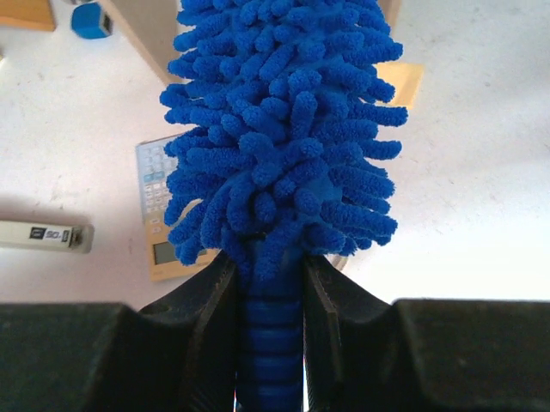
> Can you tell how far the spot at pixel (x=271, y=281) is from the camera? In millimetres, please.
It's roughly 114 mm from the lens.
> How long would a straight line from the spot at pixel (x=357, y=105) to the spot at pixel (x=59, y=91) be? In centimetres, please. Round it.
It's about 47 cm.
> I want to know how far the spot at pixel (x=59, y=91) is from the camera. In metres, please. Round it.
It's roughly 0.45 m from the lens.
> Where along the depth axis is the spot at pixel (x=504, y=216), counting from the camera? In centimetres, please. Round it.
33 cm, roughly.
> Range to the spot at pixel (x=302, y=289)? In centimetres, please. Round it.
About 12 cm.
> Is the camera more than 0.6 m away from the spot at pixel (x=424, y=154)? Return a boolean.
false
